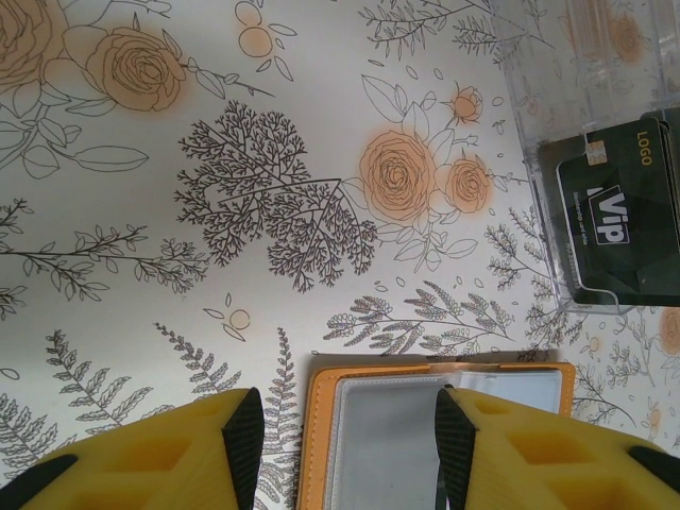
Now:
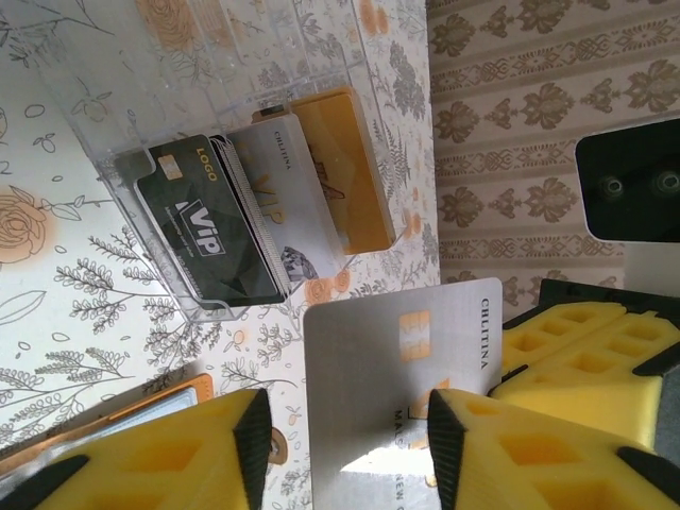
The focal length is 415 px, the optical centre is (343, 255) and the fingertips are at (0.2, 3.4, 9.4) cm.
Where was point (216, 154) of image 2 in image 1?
[660, 138]
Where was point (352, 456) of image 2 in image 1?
out of view
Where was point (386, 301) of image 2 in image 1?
out of view
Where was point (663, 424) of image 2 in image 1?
out of view
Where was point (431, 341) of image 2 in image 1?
out of view
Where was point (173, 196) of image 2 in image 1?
[587, 181]
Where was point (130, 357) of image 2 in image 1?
[515, 322]
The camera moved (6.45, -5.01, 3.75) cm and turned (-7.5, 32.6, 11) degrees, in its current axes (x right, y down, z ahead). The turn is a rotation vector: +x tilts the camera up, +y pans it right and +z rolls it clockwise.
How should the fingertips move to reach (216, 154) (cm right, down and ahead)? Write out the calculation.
Same point in image 1: (660, 138)
Lens distortion: small
Corrected for the turn = (660, 138) rotated by (7.5, -32.6, -11) degrees = (358, 76)
Shift in x = 358 - 216 = 142 px
Pixels from centre = 358 - 343 = 15 px
Depth = (focal length · move right - pixels from centre · move ahead) / shift = (415 · 6.45 - 15 · 3.75) / 142 = (2676.75 - 56.25) / 142 = 2620.5 / 142 = 18.5 cm
Right of the camera = (x - centre x) · depth / focal length = (216 - 343) · 18.5 / 415 = -5.7 cm
Down from the camera = (y - centre y) · depth / focal length = (154 - 255) · 18.5 / 415 = -4.5 cm
Offset = (right, down, depth) - fingertips = (-5.7, -4.5, 18.5) - (0.2, 3.4, 9.4) = (-5.9, -7.9, 9.1) cm
Would closing now pinch that exact spot? no
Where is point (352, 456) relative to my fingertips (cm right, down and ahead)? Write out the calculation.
Same point in image 1: out of view, so can't triangulate
Depth by eye ≈ 8.9 cm
Right of the camera = (x - centre x) · depth / focal length = (352 - 343) · 8.9 / 415 = 0.2 cm
Down from the camera = (y - centre y) · depth / focal length = (456 - 255) · 8.9 / 415 = 4.3 cm
Offset = (right, down, depth) - fingertips = (0.2, 4.3, 8.9) - (0.2, 3.4, 9.4) = (0.0, 0.9, -0.5) cm
Would closing now pinch that exact spot? yes
